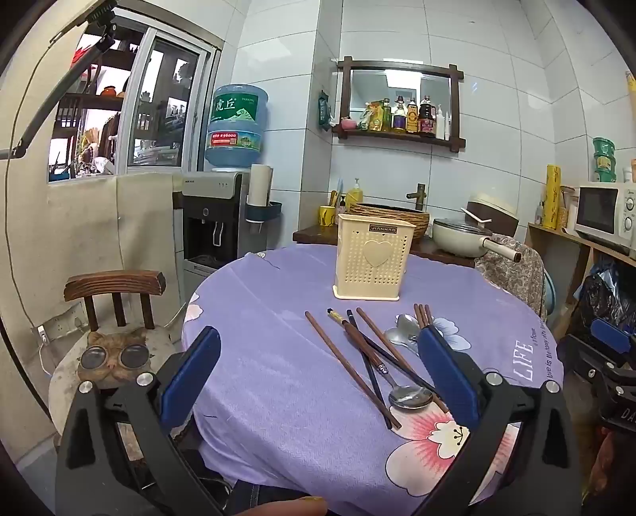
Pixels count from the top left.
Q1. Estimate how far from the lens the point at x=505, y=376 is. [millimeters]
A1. Approximately 224 mm

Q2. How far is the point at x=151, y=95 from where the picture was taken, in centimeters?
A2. Approximately 75.6 cm

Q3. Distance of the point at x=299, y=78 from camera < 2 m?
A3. Yes

